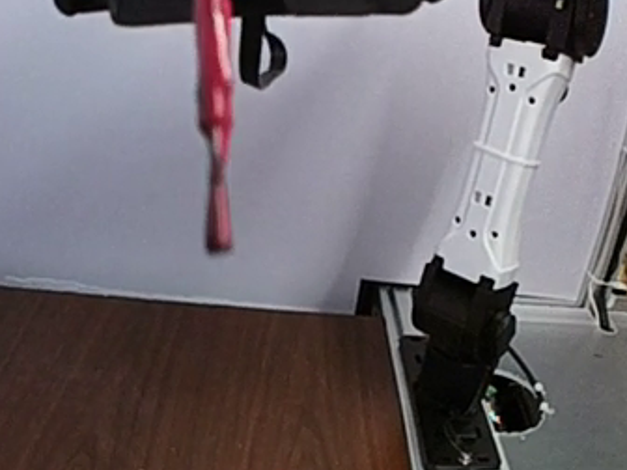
**Question:** From the camera, how far is the spot at (269, 191)?
(1) 301.2 cm (2) 148.9 cm (3) 609.5 cm (4) 73.6 cm
**Answer:** 4

**Question:** From the camera, how far is the spot at (8, 314)?
(1) 65.5 cm (2) 25.7 cm (3) 41.0 cm
**Answer:** 1

**Question:** From the camera, how far is the spot at (250, 452)?
(1) 51.1 cm (2) 100.7 cm
**Answer:** 1

**Question:** From the camera, how far is the spot at (549, 422)?
(1) 17.9 cm (2) 32.2 cm (3) 58.0 cm (4) 10.0 cm
**Answer:** 3

**Question:** From the camera, how far is the spot at (96, 19)?
(1) 30.2 cm (2) 63.9 cm
**Answer:** 2

**Question:** From the camera, how far is the spot at (616, 51)?
(1) 17.1 cm (2) 132.3 cm (3) 66.8 cm (4) 33.8 cm
**Answer:** 3

**Question:** Where along the depth axis is the spot at (155, 359), counting from the camera?
(1) 34.5 cm (2) 61.7 cm
**Answer:** 2

